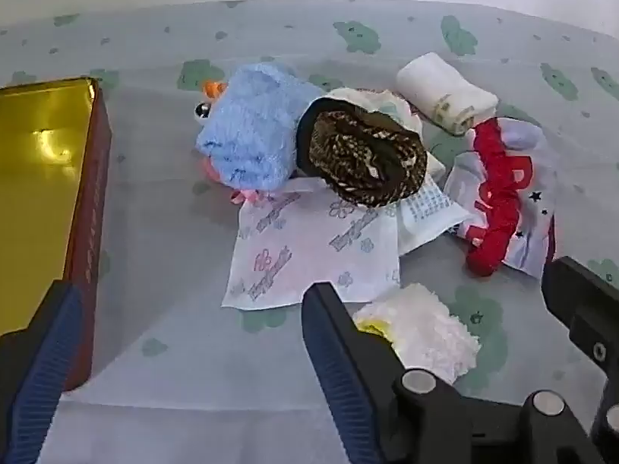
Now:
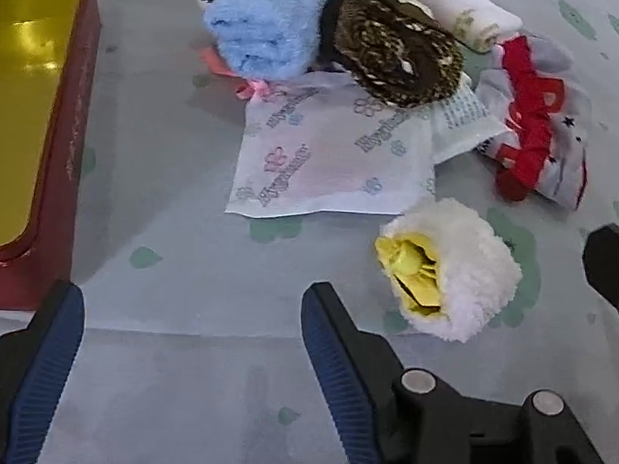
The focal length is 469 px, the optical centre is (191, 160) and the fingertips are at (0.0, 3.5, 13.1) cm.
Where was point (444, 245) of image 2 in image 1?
[401, 329]
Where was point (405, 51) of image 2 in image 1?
[372, 157]
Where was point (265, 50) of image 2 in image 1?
[250, 166]
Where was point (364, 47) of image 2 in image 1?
[334, 159]
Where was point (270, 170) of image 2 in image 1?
[258, 269]
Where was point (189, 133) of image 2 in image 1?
[190, 238]
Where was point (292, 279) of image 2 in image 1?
[279, 361]
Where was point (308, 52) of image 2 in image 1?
[286, 167]
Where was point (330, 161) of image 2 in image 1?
[308, 260]
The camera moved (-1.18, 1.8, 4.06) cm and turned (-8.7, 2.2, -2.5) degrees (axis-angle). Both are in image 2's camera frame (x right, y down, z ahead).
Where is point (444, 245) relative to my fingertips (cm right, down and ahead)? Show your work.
Same point in image 1: (401, 329)
Lens distortion: noticeable, but triangulation still works here
Corrected for the turn = (401, 329) rotated by (8.7, -2.2, 2.5) degrees = (366, 258)
Parallax in x = 366 - 444 = -78 px
Pixels from centre = 366 - 191 = 175 px
Depth = (focal length × move right - pixels from centre × move ahead) / parallax = (469 × (-1.18) - 175 × 4.06) / (-78) = (-553.42 - 710.5) / (-78) = -1263.92 / (-78) = 16.2 cm
Right of the camera ≈ 9.9 cm
Down from the camera ≈ 3.3 cm
From the fingertips = (right, down, depth) - fingertips = (9.9, 3.3, 16.2) - (0.0, 3.5, 13.1) = (9.9, -0.2, 3.1) cm
Would closing now pinch that exact spot? no
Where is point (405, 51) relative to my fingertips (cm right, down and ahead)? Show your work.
Same point in image 1: (372, 157)
Lens distortion: too large to triangulate
Depth by eye ≈ 20.3 cm
Right of the camera ≈ 10.2 cm
Down from the camera ≈ -5.2 cm
From the fingertips = (right, down, depth) - fingertips = (10.2, -5.2, 20.3) - (0.0, 3.5, 13.1) = (10.2, -8.7, 7.2) cm
Would closing now pinch that exact spot? no
